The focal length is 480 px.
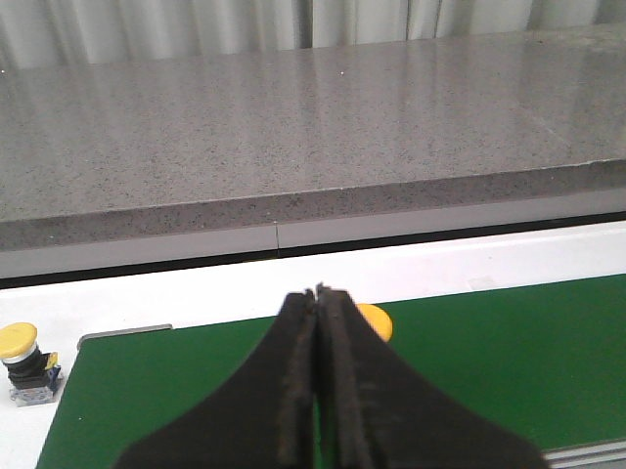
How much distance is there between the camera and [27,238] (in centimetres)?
54.3

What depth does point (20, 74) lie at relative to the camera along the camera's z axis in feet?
3.302

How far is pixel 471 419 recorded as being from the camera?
67 millimetres

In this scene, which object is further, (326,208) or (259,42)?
(259,42)

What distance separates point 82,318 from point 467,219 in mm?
468

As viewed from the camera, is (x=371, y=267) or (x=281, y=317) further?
(x=371, y=267)

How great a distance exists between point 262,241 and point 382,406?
0.532 m

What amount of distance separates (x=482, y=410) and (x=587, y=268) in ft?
0.998

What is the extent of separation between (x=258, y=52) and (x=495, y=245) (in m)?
0.712

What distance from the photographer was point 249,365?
0.083 meters

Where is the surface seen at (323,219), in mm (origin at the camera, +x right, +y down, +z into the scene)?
(11, 8, 575)

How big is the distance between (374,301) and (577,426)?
23.9 cm

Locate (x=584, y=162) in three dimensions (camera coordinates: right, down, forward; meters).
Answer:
(0.320, -0.060, 0.573)

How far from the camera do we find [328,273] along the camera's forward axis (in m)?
0.573

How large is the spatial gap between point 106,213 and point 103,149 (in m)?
0.176

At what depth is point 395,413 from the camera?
6.8cm

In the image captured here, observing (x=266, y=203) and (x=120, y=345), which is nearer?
(x=120, y=345)

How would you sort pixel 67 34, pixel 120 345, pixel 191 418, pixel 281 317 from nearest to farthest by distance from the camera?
1. pixel 191 418
2. pixel 281 317
3. pixel 120 345
4. pixel 67 34

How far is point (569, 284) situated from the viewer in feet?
1.437

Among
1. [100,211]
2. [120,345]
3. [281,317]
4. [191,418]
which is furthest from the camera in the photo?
[100,211]

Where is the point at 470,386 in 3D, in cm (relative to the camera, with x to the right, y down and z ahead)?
(11.5, 12.8, 35.5)

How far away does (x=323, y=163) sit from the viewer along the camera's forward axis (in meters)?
0.605

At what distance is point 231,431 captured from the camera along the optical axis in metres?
0.063
